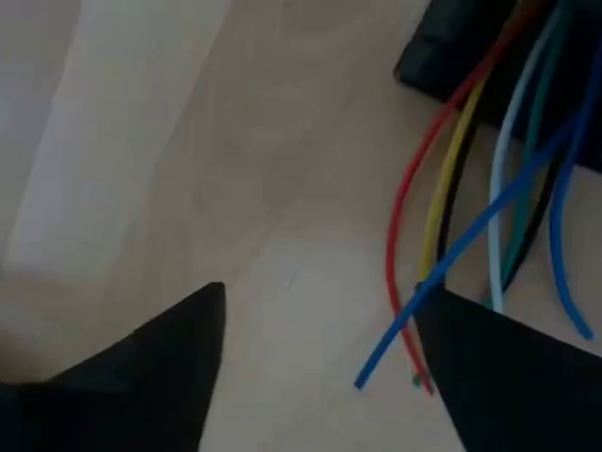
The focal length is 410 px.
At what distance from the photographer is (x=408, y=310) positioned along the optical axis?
0.390 feet

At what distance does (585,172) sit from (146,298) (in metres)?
0.139

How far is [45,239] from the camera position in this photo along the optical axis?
14.5 centimetres

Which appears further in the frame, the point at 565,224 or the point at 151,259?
the point at 151,259

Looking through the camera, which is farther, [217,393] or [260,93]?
[217,393]

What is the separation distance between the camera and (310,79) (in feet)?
0.372

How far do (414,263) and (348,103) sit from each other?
0.164ft

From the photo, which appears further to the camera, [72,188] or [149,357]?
[72,188]

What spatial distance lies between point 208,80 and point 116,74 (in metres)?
0.031

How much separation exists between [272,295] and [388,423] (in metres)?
0.059

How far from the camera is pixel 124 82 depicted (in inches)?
4.87

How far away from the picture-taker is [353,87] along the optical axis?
0.112 metres

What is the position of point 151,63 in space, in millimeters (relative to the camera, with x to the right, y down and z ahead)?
(-45, -49, 121)

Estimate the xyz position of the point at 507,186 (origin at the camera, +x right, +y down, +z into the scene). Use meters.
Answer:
(0.054, -0.010, 0.109)

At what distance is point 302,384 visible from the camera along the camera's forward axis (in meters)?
0.139

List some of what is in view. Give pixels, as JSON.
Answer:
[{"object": "red wire", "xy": [409, 345]}, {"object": "cables", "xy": [496, 187]}]

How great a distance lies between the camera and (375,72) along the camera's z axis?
110mm

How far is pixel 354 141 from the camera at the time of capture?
0.378ft
